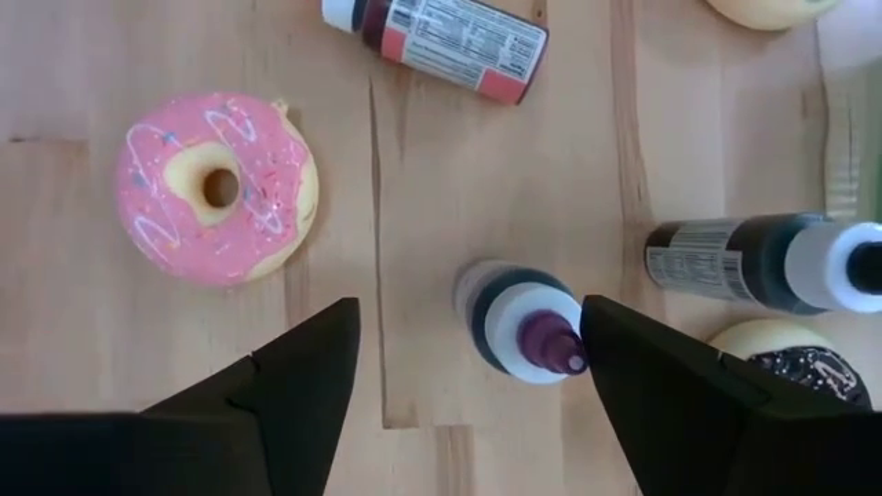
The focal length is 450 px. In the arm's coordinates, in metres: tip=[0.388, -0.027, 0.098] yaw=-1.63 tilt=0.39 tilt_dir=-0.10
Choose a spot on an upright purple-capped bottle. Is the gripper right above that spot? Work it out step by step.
Upright purple-capped bottle: pixel (524, 324)
Spot straight below the gripper: (470, 304)
Error right in the image ≈ 0.012 m
Error up in the image ≈ -0.002 m
Image right, in the arm's axes = (cos(yaw), sin(yaw)) = (cos(-1.63), sin(-1.63)) = (-0.059, -0.998)
Image up, in the arm's axes = (-sin(yaw), cos(yaw)) = (0.998, -0.059)
Move = error right × image right + error up × image up = 0.012 × (-0.059, -0.998) + (-0.002) × (0.998, -0.059) = (-0.003, -0.012) m
New position = tip + move = (0.388, -0.027) + (-0.003, -0.012) = (0.385, -0.039) m
Distance to move = √((-0.003)² + (-0.012)²) = 0.012 m
Lined up (within 0.02 m)? 0.012 < 0.02, so yes
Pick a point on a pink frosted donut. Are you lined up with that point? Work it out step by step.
Pink frosted donut: pixel (215, 186)
Spot straight below the gripper: (470, 304)
Error right in the image ≈ -0.111 m
Error up in the image ≈ 0.047 m
Image right, in the arm's axes = (cos(yaw), sin(yaw)) = (cos(-1.63), sin(-1.63)) = (-0.059, -0.998)
Image up, in the arm's axes = (-sin(yaw), cos(yaw)) = (0.998, -0.059)
Move = error right × image right + error up × image up = -0.111 × (-0.059, -0.998) + 0.047 × (0.998, -0.059) = (0.053, 0.108) m
New position = tip + move = (0.388, -0.027) + (0.053, 0.108) = (0.441, 0.081) m
Distance to move = √(0.053² + 0.108²) = 0.120 m
Lined up (within 0.02 m)? 0.120 ≥ 0.02, so no
